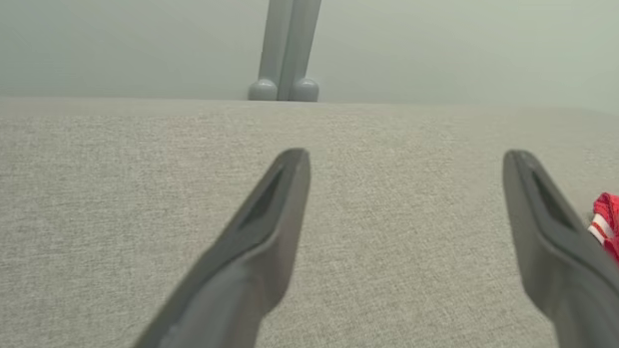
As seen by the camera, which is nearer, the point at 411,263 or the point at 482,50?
the point at 411,263

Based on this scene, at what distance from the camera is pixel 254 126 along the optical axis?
357 mm

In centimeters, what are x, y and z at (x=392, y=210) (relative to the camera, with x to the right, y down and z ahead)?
(5.1, 2.2, 29.2)

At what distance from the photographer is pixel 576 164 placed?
1.298 feet

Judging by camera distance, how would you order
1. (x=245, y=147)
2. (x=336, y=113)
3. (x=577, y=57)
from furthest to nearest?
(x=577, y=57) > (x=336, y=113) > (x=245, y=147)

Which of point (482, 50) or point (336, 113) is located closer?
point (336, 113)

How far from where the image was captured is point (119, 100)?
0.38 m

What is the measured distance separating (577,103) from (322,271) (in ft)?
2.99

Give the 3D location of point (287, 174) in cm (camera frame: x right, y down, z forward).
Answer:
(-0.4, 0.0, 9.6)

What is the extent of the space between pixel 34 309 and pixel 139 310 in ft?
0.12

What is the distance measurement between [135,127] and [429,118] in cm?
24.0

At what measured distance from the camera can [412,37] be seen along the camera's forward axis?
2.403ft

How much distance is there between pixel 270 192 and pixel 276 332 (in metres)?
0.14

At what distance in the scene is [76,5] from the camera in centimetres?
57.4

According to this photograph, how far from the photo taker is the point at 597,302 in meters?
0.07

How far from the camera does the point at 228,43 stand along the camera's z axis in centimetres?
64.9

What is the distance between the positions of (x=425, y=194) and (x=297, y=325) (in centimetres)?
13.4

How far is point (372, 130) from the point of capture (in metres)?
0.38

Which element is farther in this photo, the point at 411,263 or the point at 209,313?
the point at 411,263

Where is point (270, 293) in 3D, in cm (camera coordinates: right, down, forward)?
(-0.6, 2.0, 8.4)

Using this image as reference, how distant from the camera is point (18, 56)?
58.9cm

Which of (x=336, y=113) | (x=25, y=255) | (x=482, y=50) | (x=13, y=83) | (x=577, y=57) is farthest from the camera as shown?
(x=577, y=57)
